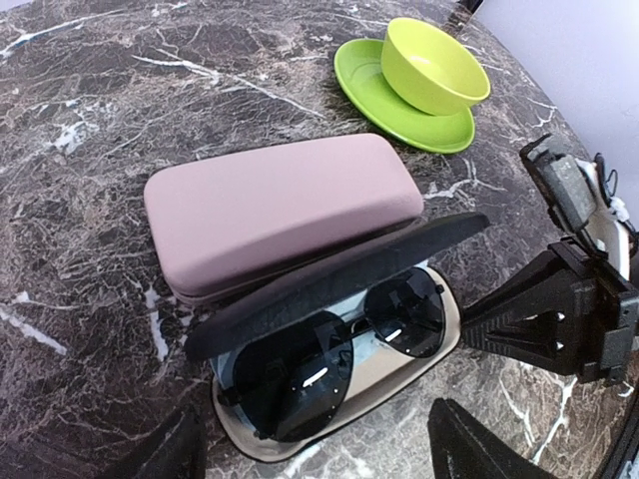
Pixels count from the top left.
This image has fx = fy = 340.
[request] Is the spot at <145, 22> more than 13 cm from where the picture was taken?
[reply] yes
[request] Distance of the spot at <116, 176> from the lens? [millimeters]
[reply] 188 mm
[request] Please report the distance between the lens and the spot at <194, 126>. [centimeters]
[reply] 22.0 cm
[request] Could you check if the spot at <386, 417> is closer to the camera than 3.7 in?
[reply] no
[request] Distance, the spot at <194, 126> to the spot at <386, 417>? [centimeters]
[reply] 22.6 cm
